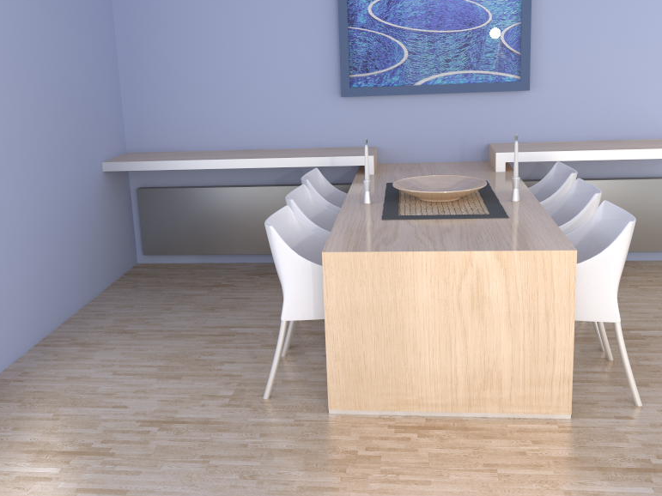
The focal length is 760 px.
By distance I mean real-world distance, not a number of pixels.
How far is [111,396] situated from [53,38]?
2.18 metres

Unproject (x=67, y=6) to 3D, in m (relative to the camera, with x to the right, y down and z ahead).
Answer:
(-1.61, -1.47, 4.55)

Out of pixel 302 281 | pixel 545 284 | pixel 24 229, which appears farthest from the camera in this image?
pixel 24 229

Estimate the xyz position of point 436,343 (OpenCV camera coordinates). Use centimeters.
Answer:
(43, 39, 316)

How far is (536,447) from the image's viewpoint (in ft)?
9.75

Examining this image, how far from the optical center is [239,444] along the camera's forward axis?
121 inches

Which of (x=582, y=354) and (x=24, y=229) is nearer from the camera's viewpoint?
(x=582, y=354)

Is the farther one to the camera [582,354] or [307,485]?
[582,354]

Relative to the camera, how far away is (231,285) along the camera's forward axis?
5.11 meters

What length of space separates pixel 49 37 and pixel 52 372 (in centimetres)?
193

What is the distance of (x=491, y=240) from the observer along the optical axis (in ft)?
10.4

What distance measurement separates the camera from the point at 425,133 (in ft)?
17.2

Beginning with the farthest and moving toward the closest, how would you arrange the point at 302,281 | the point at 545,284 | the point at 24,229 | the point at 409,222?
the point at 24,229 > the point at 409,222 > the point at 302,281 > the point at 545,284

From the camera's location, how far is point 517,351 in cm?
313

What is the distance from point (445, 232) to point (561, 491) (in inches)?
46.0

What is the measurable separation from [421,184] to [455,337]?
51.1 inches

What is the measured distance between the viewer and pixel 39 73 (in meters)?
4.20

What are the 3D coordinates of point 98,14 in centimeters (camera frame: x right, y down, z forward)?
(-156, -156, 500)

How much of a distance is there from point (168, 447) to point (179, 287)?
7.00ft

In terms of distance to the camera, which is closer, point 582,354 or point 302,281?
point 302,281

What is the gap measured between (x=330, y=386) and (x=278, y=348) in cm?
30

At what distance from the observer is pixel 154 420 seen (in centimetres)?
328

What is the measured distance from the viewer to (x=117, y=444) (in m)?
3.09
